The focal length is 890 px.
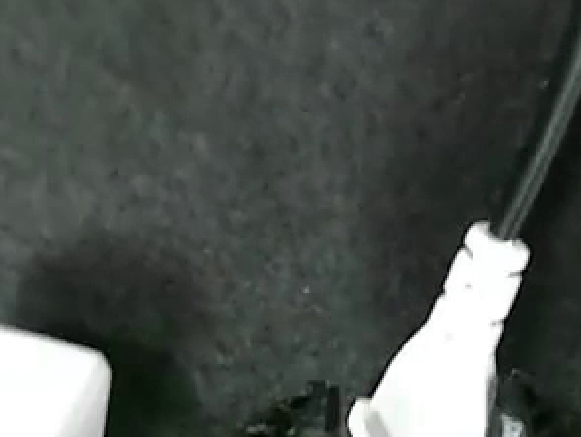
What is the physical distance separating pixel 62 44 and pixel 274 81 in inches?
1.09

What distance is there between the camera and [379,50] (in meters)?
0.12

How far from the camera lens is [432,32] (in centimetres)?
11.4

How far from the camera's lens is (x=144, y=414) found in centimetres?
14.7

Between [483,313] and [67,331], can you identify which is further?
[67,331]

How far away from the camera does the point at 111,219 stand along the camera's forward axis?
0.13 meters

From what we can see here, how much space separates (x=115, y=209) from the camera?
0.13 metres

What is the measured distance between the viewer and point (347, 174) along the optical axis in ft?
0.41

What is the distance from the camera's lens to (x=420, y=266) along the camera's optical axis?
0.418ft

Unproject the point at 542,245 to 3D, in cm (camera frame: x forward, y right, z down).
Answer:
(12.3, 3.5, 0.4)

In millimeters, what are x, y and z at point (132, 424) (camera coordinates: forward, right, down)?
(148, -25, 33)

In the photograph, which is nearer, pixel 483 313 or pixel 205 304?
pixel 483 313

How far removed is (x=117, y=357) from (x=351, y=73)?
0.06 meters

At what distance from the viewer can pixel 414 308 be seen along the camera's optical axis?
130 millimetres

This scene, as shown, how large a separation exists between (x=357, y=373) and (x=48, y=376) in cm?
4.4

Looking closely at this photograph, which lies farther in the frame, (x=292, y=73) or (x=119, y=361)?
(x=119, y=361)

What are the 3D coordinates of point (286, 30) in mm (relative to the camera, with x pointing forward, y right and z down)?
(117, 0, -24)

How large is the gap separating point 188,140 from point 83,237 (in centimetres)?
2.3

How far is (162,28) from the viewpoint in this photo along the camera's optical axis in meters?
0.12
